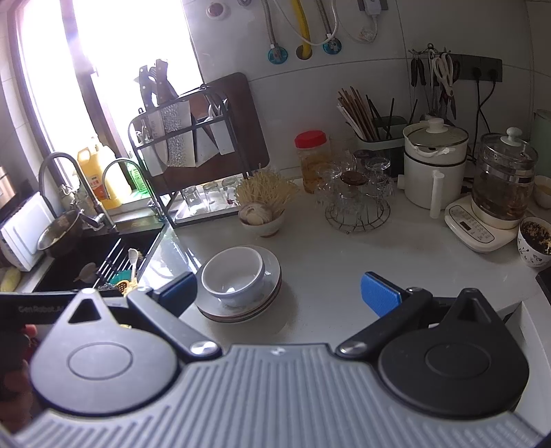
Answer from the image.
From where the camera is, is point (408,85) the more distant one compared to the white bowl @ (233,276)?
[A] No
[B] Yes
[B]
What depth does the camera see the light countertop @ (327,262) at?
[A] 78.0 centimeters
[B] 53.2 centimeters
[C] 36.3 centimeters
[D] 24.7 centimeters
[B]
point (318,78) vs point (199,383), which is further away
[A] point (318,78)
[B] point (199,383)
[A]
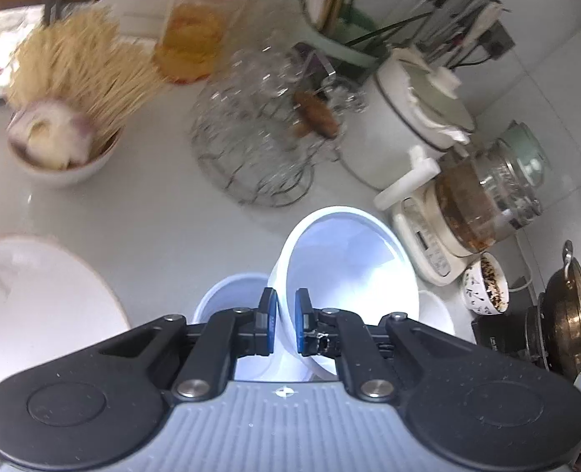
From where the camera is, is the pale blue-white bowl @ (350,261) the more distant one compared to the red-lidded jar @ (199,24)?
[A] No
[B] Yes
[A]
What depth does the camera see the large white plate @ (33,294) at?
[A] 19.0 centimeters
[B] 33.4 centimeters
[A]
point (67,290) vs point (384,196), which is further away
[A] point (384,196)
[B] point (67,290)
[A]
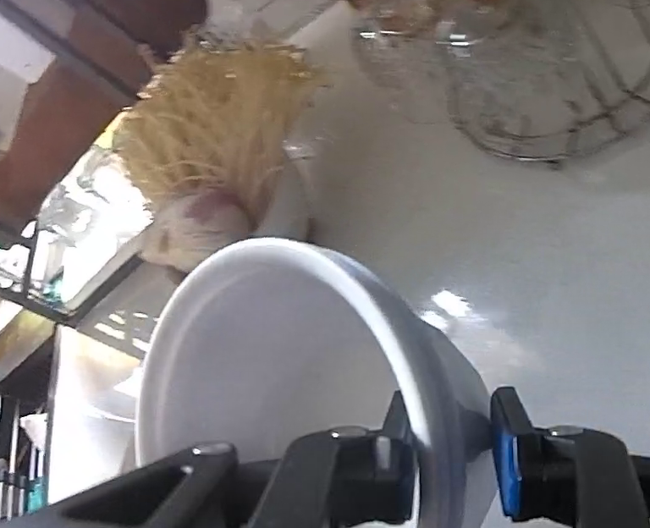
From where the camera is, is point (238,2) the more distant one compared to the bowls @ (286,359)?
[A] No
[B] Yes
[B]
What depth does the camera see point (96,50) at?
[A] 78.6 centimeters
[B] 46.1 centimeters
[B]
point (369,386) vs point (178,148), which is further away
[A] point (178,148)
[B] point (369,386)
[A]
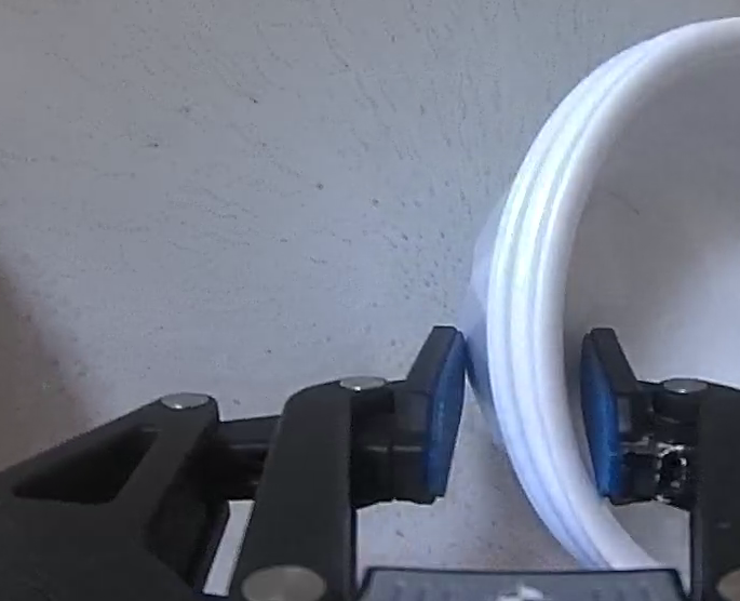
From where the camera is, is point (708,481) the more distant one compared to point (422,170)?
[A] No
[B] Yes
[A]
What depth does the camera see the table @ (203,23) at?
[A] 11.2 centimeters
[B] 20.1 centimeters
[B]
